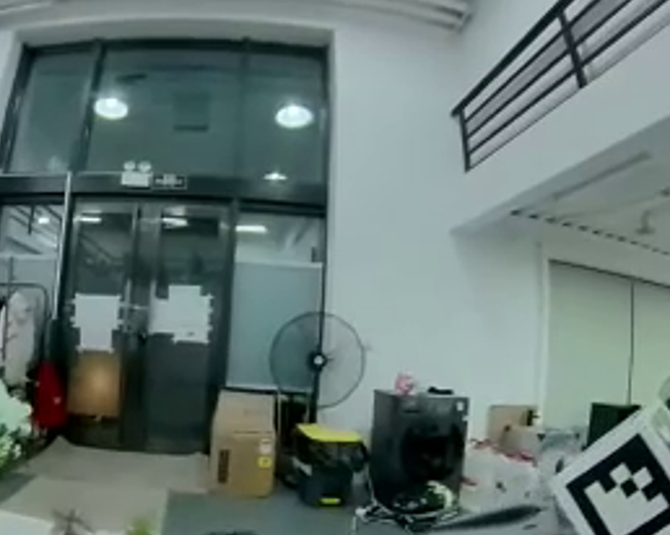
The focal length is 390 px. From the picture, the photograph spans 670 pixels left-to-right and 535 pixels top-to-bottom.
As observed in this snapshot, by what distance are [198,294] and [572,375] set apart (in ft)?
15.009

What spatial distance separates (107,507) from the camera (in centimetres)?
203.7

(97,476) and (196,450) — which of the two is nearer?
(97,476)

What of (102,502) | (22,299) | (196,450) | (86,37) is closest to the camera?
(102,502)

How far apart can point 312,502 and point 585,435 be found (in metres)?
3.716

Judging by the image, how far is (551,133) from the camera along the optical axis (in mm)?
3123

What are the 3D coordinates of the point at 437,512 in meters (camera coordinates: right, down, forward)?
(0.822, 1.710, 2.543)

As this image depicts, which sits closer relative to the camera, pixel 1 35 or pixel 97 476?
pixel 97 476

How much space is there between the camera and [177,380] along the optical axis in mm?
3627

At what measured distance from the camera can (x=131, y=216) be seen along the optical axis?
150.94 inches

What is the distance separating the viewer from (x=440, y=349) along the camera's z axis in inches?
163.42

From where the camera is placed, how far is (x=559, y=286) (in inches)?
190.79

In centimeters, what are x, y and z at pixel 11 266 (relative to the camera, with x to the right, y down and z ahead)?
(-312.7, -13.9, 305.8)

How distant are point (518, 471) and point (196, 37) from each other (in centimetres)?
574.0

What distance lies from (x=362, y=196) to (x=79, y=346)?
337.3 cm

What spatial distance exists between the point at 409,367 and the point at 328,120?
114.28 inches

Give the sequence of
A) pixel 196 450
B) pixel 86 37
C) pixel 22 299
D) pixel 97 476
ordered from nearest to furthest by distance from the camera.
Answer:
1. pixel 97 476
2. pixel 22 299
3. pixel 196 450
4. pixel 86 37

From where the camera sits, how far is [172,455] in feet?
11.199

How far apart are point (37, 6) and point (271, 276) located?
4321mm

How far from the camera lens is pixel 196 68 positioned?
4451 millimetres

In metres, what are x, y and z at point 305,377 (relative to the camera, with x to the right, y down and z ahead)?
(-0.269, 1.075, 3.762)

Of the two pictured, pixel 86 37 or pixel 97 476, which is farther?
pixel 86 37

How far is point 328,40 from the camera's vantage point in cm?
476.0
